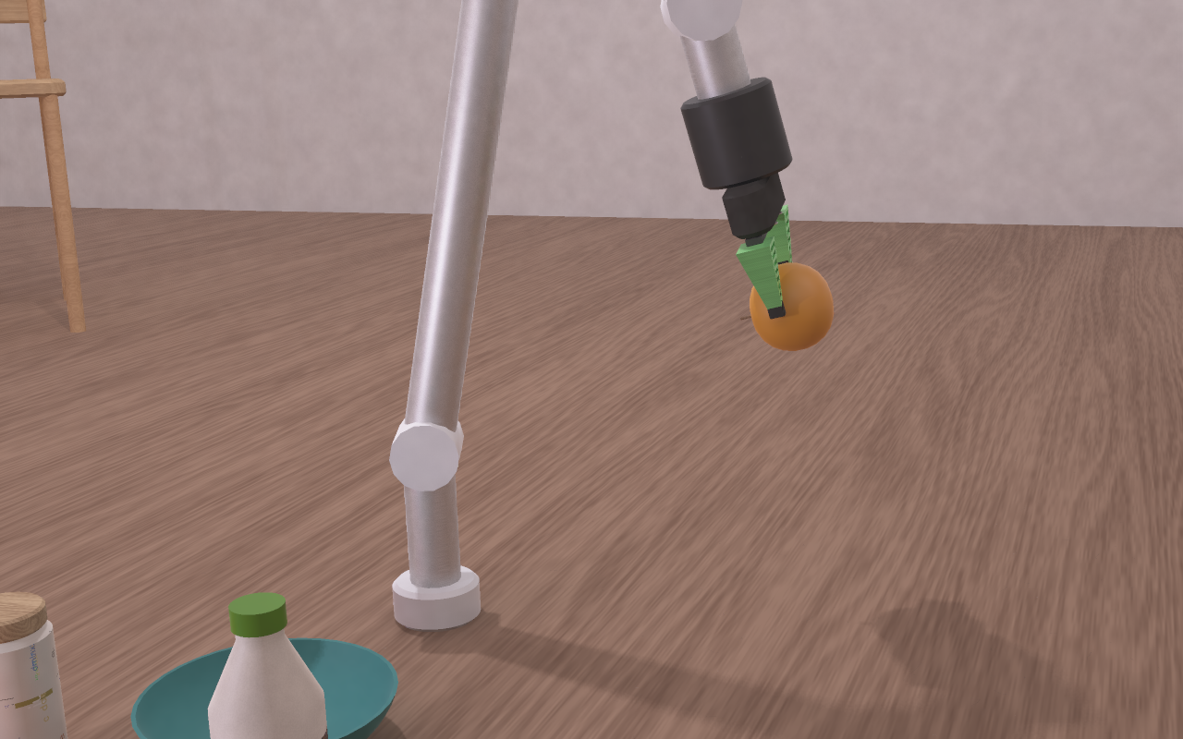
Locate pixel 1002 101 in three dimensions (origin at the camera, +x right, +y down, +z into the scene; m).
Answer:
(1.075, -0.702, 3.450)

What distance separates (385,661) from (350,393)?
3.296ft

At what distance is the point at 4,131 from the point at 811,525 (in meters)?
4.240

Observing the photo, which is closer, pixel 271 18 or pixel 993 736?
pixel 993 736

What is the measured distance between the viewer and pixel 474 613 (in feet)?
3.731

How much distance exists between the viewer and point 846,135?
11.880 ft

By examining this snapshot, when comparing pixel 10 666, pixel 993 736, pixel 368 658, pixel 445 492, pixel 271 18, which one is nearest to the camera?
pixel 10 666

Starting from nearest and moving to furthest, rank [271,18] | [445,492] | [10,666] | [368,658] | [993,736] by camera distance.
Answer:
1. [10,666]
2. [993,736]
3. [368,658]
4. [445,492]
5. [271,18]

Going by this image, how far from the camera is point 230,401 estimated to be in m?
1.915

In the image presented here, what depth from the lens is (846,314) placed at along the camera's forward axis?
239.8cm

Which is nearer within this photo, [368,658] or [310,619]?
[368,658]

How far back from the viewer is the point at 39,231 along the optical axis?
4.027 meters

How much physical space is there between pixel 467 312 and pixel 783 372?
3.228ft

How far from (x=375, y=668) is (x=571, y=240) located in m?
2.553

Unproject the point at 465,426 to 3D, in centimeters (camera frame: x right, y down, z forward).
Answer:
(-16.7, 7.5, 174.7)

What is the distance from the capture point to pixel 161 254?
344.6cm

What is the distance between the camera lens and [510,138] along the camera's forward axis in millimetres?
4000

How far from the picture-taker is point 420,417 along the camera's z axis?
1.092 metres

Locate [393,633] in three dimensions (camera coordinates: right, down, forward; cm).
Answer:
(-16.9, 22.5, 112.3)

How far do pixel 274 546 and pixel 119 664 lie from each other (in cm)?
27.0

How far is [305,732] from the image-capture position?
27.90 inches

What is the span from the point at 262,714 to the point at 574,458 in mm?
912

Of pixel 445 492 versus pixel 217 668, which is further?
pixel 445 492
